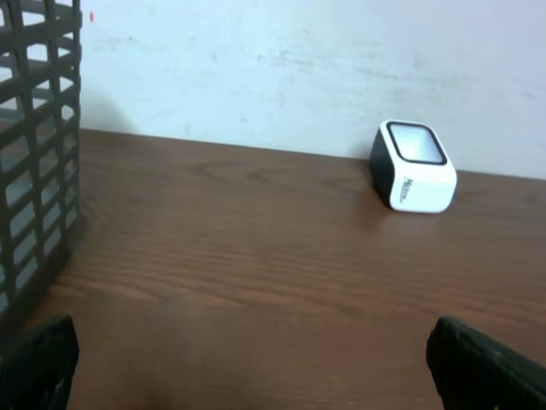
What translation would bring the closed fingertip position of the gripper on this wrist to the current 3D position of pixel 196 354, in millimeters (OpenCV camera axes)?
(-50, 77, 174)

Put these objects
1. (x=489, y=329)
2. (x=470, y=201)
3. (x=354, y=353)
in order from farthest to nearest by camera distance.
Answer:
(x=470, y=201) → (x=489, y=329) → (x=354, y=353)

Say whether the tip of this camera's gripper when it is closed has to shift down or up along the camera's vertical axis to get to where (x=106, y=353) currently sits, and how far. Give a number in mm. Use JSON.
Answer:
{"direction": "down", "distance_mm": 72}

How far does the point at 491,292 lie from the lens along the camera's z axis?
39.3 cm

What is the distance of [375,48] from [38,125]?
46.2 cm

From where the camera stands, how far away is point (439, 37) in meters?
0.534

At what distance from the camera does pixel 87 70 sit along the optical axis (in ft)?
1.677

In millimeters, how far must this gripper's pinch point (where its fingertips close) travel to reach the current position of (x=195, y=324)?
213

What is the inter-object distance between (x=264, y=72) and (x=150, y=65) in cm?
16.3

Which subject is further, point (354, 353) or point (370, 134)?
point (370, 134)

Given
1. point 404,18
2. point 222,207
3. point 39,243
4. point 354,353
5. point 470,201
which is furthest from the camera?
point 470,201

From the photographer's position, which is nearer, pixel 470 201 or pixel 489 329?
pixel 489 329

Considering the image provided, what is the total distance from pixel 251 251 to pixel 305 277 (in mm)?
61

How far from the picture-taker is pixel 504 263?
1.453 ft

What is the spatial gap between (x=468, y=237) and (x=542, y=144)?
0.997 feet

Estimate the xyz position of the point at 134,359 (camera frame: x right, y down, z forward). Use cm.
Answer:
(-9.9, 11.0, 25.6)

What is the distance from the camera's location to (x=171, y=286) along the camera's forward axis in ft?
1.054

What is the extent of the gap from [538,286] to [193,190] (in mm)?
405

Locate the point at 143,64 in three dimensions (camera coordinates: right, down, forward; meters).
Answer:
(-0.184, -0.200, 0.515)

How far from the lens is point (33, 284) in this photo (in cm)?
26.4

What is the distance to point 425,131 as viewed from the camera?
0.529 m

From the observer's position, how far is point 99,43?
494 mm

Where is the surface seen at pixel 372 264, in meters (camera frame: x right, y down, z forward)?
(0.104, 0.063, 0.397)

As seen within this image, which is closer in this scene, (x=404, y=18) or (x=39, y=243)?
(x=39, y=243)

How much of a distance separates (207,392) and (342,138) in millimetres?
457

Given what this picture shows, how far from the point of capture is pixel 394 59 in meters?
0.546

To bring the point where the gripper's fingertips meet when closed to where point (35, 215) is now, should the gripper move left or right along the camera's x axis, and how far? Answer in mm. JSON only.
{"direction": "left", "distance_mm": 158}
